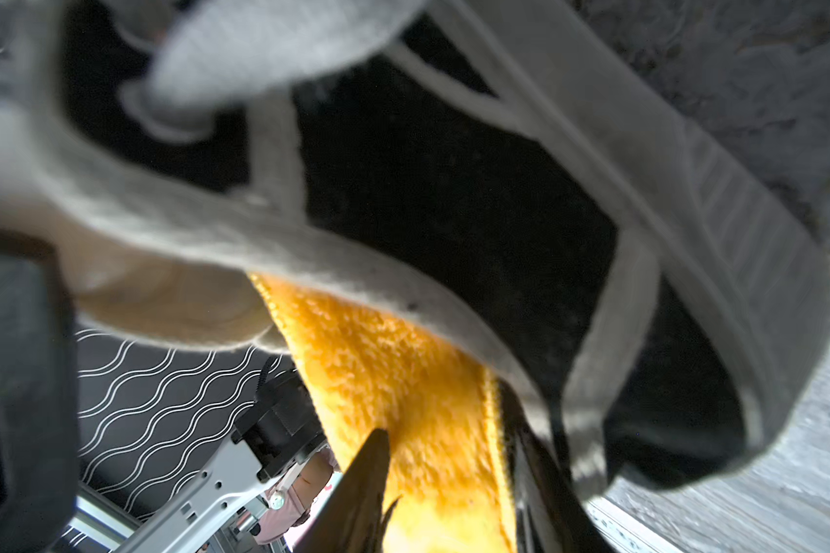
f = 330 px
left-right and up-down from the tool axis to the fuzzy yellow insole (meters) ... left: 0.019, up: 0.024
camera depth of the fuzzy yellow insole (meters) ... 0.086
